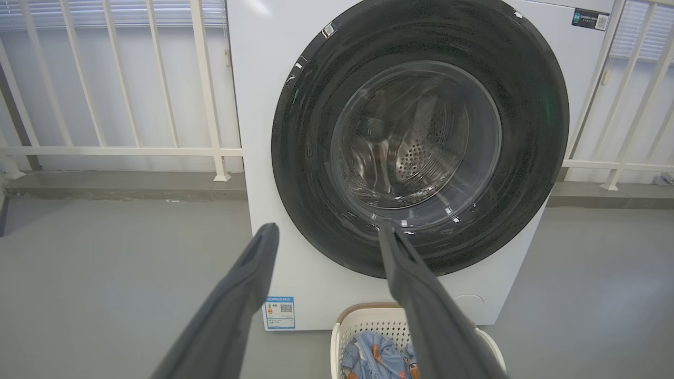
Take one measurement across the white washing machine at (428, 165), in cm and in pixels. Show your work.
Actual size ~ 50.3 cm
Edge pixels: (245, 165), (559, 165)
Apparent size = 559 - 245 = 314 px
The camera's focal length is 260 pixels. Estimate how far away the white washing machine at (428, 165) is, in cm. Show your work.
Depth = focal length * actual size / apparent size = 260 * 50.3 / 314 = 41.6 cm
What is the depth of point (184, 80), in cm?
110.8
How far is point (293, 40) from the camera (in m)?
0.364
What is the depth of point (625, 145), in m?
1.201
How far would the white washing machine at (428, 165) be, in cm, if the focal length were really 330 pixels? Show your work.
Depth = focal length * actual size / apparent size = 330 * 50.3 / 314 = 52.9 cm
